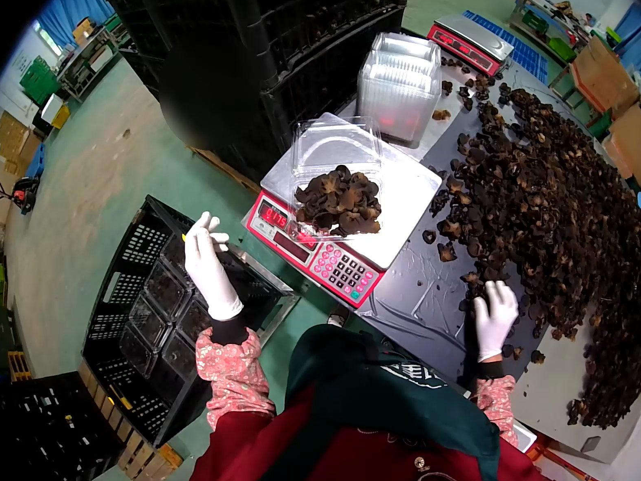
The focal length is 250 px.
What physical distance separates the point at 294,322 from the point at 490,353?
103.1cm

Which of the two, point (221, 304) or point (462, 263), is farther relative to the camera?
point (462, 263)

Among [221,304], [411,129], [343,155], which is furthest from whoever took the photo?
[411,129]

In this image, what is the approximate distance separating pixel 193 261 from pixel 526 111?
107.8 centimetres

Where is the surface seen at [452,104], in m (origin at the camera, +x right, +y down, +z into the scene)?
(0.392, -0.427, 0.609)

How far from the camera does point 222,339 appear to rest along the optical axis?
1.045 ft

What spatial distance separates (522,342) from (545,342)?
0.098 m

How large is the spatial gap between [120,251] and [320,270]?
54.2cm

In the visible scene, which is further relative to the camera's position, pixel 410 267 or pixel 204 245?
pixel 410 267

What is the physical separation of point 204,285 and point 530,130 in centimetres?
96.8

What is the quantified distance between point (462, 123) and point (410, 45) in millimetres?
274

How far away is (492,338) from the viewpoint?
379 millimetres

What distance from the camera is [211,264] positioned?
12.22 inches

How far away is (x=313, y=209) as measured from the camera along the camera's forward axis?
40.9cm

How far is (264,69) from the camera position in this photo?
1.091 feet

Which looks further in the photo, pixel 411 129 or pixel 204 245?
pixel 411 129

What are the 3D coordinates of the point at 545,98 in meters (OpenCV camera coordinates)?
(0.903, -0.613, 0.578)

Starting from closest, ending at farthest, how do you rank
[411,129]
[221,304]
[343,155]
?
[221,304], [343,155], [411,129]

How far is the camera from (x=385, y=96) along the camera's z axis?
18.25 inches

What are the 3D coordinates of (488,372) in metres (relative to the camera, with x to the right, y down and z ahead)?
(0.396, 0.316, 0.436)

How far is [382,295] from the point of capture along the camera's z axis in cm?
51.4

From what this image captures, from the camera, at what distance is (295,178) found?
1.510 feet

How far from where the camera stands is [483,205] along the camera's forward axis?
0.499 meters
